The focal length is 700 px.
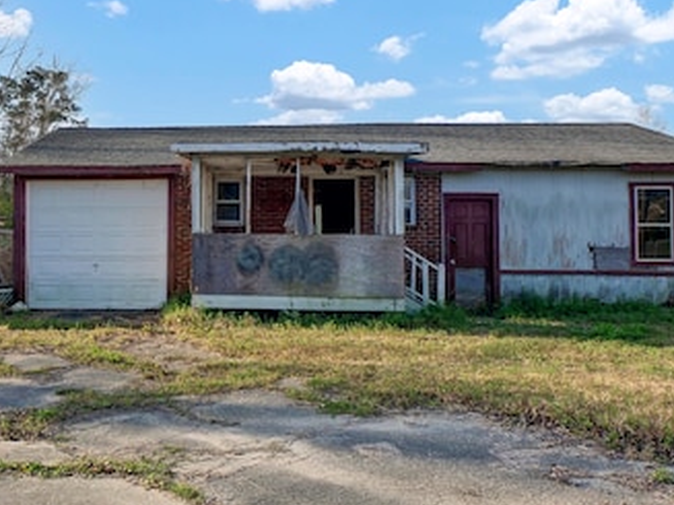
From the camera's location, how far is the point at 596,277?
14.3m

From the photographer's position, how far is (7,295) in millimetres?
13581

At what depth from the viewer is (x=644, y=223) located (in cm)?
1443

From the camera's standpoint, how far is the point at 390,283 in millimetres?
11665

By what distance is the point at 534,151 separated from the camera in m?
14.8

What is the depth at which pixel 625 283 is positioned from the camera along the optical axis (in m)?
14.3

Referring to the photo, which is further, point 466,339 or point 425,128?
point 425,128

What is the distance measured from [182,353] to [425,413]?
12.1 ft

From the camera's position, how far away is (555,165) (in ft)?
45.8

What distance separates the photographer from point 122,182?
12.8m

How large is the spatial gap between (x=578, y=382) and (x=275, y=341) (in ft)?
12.3

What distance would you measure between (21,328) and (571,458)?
8.05 metres

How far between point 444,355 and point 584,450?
3543mm

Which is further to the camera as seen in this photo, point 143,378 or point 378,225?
point 378,225

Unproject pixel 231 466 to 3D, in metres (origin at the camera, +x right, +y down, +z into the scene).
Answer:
(-0.67, 1.35, 4.43)

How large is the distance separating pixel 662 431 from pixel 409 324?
5993 millimetres

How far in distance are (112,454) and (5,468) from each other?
687 millimetres

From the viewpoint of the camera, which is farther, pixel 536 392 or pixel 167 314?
pixel 167 314

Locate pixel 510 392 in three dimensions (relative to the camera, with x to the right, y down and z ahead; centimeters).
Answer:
(148, 122, 655)

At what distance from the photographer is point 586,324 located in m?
12.0

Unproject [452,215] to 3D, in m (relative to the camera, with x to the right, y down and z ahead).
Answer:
(2.15, -0.73, 14.04)

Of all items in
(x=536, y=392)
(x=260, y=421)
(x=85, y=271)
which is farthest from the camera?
(x=85, y=271)

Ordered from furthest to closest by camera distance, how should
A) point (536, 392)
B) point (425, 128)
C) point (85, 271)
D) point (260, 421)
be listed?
point (425, 128) > point (85, 271) > point (536, 392) > point (260, 421)
